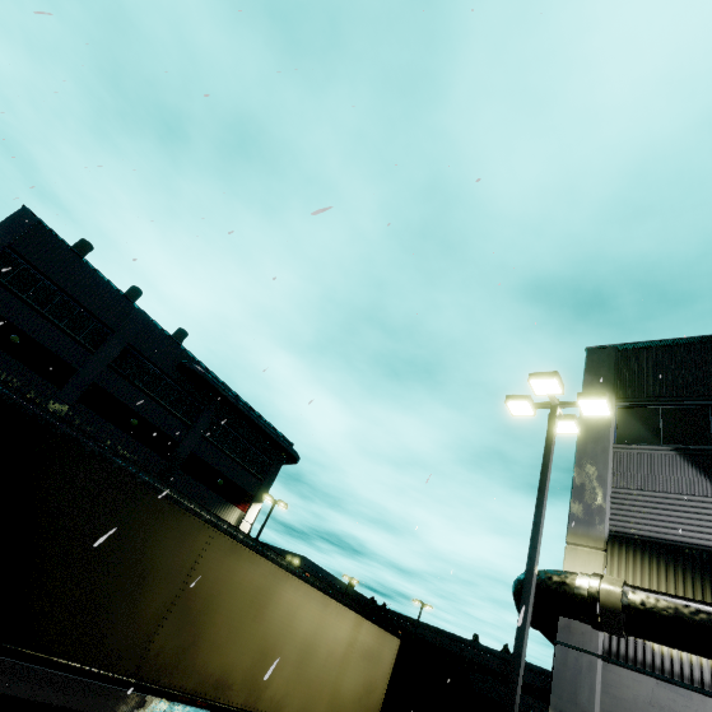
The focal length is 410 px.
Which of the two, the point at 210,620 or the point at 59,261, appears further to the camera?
the point at 59,261

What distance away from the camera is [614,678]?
9238 mm

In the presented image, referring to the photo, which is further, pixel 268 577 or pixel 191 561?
pixel 268 577

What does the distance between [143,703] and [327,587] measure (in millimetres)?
5653

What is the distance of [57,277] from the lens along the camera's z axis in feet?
79.0

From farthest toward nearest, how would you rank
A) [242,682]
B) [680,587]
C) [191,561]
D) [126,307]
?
1. [126,307]
2. [680,587]
3. [242,682]
4. [191,561]

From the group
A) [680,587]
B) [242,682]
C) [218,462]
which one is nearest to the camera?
[242,682]

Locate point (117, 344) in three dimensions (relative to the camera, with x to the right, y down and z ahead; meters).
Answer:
(-15.41, -0.65, 25.99)

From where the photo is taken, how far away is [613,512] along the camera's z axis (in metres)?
11.6

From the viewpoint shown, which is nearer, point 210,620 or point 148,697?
point 210,620

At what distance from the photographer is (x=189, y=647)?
7.08 metres

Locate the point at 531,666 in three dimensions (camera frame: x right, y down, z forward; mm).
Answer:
(23836, 42492, 54541)

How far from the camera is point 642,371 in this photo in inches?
553

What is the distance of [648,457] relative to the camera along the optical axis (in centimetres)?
1208

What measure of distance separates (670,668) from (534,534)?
4.29 meters

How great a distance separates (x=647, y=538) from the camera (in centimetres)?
1075

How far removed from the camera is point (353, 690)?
10072 mm

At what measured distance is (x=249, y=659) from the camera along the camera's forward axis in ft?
26.1

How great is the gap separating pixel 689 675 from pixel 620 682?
1.35 m

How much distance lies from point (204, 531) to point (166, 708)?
6.99 meters

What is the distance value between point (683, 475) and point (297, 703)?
11.5 m

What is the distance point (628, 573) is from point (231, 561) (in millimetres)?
9933

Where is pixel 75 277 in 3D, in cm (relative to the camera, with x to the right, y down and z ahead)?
(-1722, -476, 2480)
